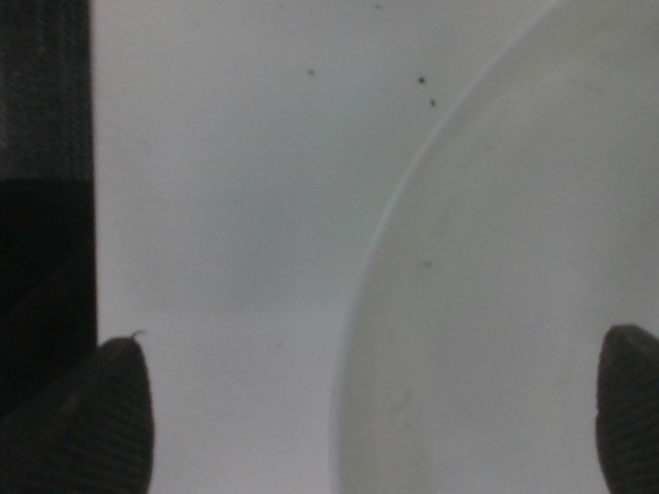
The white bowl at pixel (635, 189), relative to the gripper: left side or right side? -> Right
